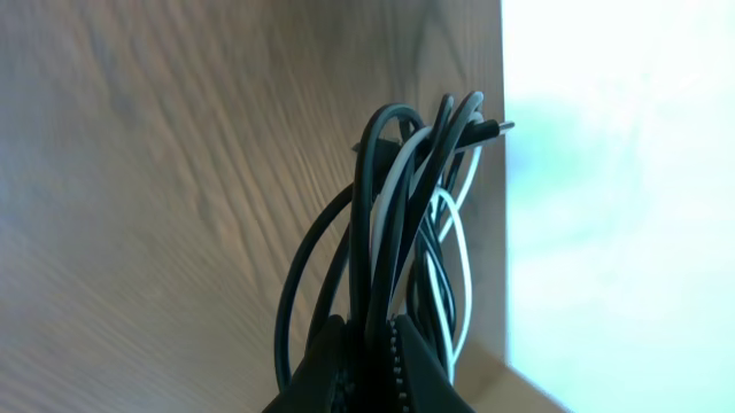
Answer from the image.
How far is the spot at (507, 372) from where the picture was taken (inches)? Approximately 36.4in.
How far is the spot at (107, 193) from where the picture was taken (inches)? Approximately 8.7in.
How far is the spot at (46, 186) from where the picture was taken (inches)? Approximately 8.0in.
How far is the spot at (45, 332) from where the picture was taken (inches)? Approximately 9.1in.
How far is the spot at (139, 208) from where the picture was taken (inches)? Approximately 9.3in.
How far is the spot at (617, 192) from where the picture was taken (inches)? Approximately 16.0in.
